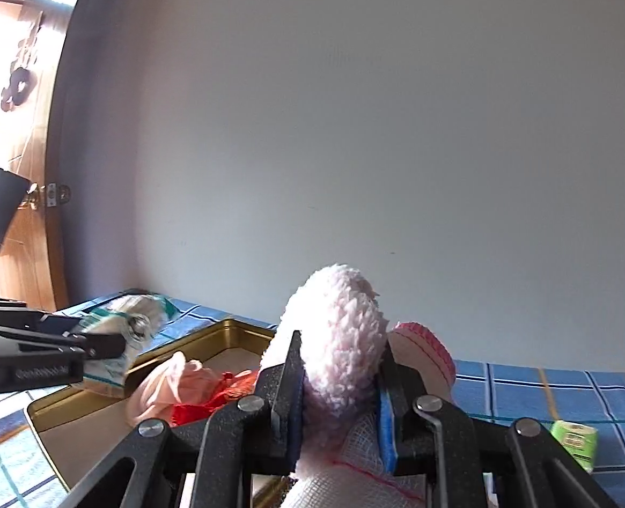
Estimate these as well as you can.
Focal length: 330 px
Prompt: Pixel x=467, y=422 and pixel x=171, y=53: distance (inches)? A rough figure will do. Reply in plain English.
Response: As the crow flies, pixel x=467, y=422 to pixel x=171, y=53 is 32 inches.

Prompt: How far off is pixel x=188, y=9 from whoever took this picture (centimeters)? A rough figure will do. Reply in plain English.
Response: The camera is separated from pixel x=188, y=9 by 58 centimeters.

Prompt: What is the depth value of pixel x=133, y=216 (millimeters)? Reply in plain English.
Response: The camera sees pixel x=133, y=216 at a depth of 723 millimeters.

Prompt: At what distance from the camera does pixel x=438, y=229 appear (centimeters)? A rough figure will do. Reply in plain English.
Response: From where the picture was taken, pixel x=438, y=229 is about 45 centimeters away.

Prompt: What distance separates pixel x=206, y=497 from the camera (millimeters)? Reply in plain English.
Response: The range from the camera to pixel x=206, y=497 is 49 millimeters.

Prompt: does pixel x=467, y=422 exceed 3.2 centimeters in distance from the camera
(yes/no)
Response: yes

